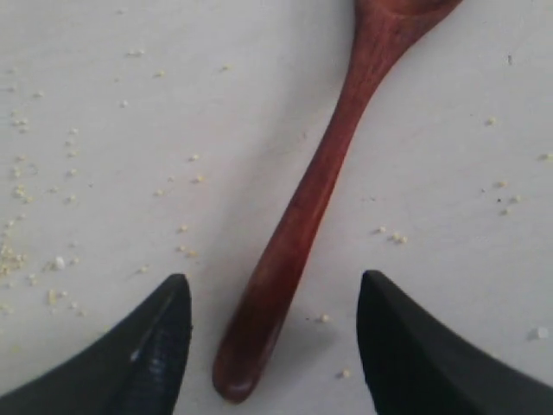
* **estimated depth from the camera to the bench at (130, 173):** 14.6 cm
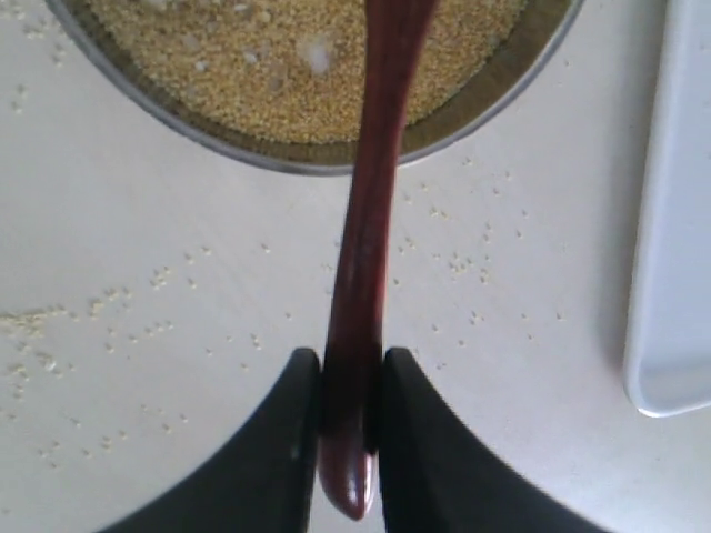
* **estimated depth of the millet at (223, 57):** 14.4 cm
